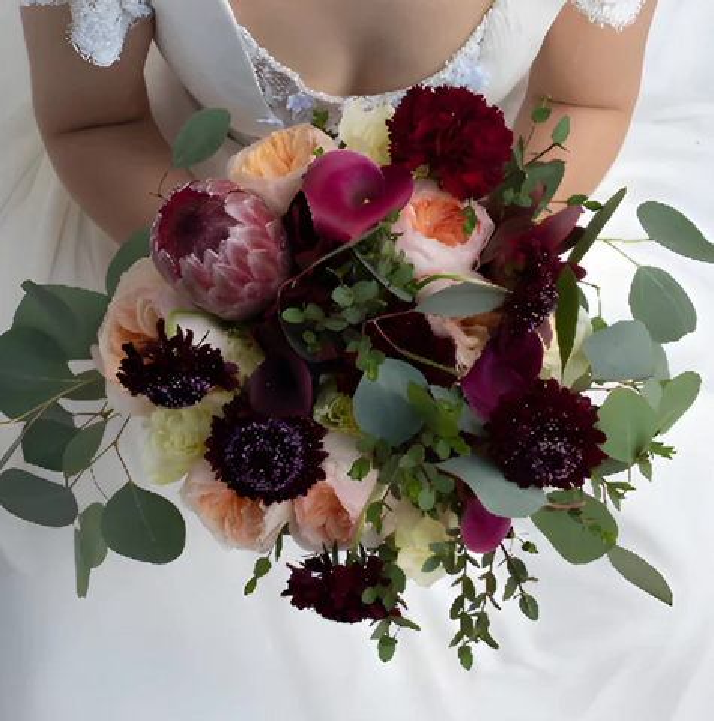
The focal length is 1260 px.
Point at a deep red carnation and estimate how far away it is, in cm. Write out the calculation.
Location: (451, 138)
Edges: (399, 107), (501, 168)
Size in the image = √((501 − 399)² + (168 − 107)²) = 119 px
Real size ≈ 6.8 cm
Depth = focal length × real size / size in the image = 1260 × 6.8 / 119 = 72.0 cm
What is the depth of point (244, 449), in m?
0.701
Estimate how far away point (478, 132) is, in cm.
71.3
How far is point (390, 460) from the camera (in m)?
0.728
